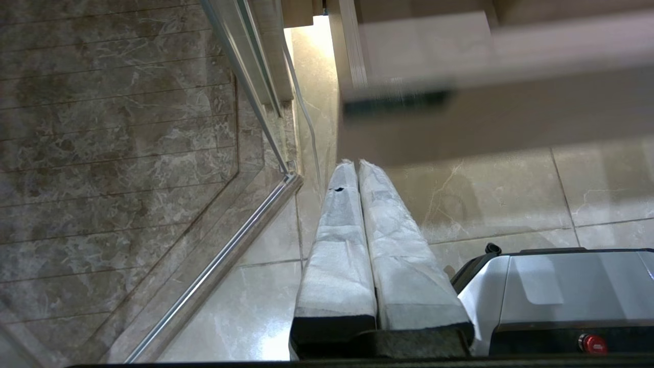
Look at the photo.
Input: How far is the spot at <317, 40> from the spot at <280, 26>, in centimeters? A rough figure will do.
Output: 34 cm
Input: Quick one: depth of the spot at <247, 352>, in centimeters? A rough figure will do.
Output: 65 cm
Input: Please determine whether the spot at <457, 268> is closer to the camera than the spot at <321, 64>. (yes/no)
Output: Yes
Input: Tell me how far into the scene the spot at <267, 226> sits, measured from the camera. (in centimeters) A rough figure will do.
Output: 71 cm
